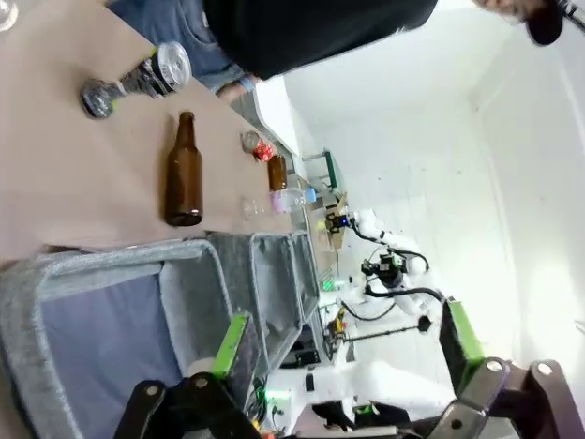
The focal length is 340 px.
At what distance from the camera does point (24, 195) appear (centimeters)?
24.0
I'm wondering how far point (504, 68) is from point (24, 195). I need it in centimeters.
319.5
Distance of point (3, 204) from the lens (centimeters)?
21.5
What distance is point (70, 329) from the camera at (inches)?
10.2
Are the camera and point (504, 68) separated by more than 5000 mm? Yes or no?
no
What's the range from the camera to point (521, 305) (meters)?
2.731
